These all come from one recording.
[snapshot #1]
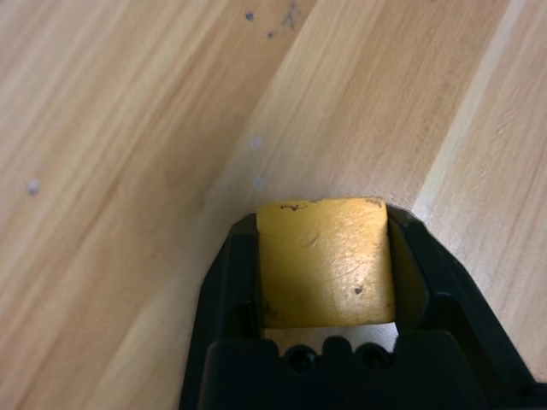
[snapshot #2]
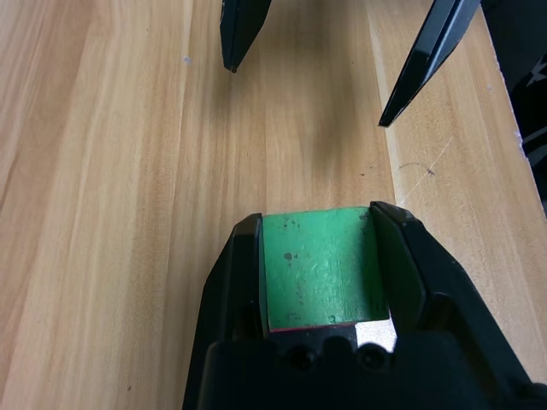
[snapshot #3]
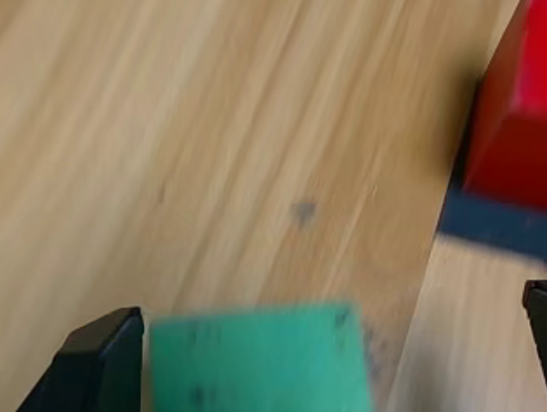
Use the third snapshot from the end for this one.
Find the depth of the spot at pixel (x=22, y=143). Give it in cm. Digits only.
15
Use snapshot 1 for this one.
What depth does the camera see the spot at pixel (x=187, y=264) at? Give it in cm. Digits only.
14
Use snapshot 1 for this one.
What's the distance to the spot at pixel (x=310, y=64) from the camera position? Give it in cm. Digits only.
15
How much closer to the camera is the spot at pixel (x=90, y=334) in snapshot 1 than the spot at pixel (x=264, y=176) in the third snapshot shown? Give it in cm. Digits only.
6
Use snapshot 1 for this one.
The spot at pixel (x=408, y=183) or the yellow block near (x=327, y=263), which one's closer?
yellow block near (x=327, y=263)
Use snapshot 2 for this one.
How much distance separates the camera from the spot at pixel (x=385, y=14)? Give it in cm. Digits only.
26
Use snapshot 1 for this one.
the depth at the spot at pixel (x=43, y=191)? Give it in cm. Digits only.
14
